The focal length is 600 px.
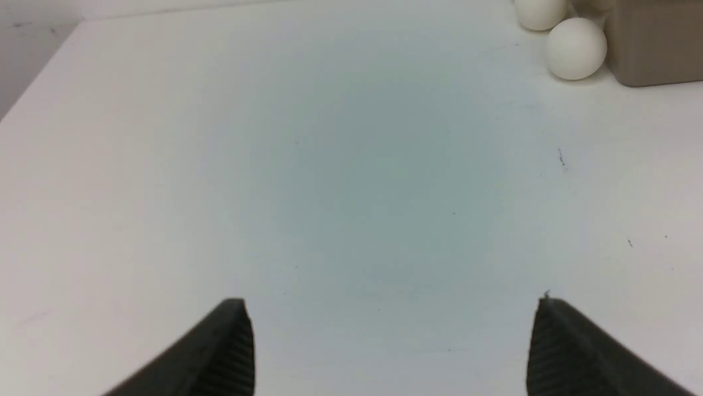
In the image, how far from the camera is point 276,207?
36.7 centimetres

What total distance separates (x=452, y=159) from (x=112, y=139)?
244 mm

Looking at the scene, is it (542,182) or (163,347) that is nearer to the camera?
(163,347)

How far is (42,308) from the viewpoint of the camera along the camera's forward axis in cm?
32.9

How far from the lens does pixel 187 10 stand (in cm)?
58.5

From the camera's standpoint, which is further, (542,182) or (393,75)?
(393,75)

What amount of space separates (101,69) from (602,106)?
1.322ft

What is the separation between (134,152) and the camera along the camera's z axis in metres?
0.425

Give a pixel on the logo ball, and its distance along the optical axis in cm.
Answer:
(540, 4), 45.4 cm

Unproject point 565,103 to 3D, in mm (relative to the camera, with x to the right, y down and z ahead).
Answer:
(149, -65, 410)

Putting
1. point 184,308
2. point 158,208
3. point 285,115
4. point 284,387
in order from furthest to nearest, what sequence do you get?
1. point 285,115
2. point 158,208
3. point 184,308
4. point 284,387

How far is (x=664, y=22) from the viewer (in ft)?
1.185

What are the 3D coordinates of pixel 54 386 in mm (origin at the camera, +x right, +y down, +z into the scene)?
(-140, 89, 292)

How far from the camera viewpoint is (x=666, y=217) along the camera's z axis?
324 mm

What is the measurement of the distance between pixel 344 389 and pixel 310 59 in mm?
300

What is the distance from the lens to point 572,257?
1.022 feet

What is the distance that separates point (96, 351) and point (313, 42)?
0.312 meters

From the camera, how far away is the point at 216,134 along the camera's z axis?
431 mm
